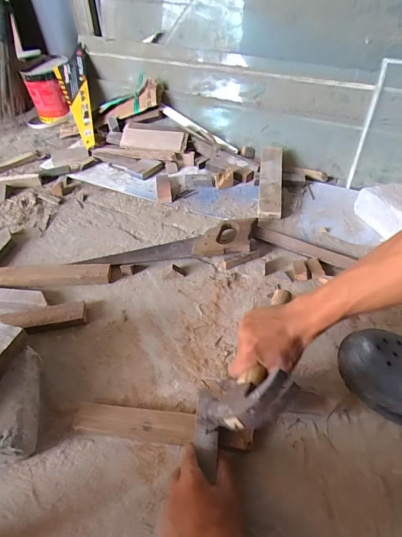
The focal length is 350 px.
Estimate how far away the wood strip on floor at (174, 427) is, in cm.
47.7
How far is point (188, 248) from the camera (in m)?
0.699
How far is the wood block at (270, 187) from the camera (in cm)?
82.3
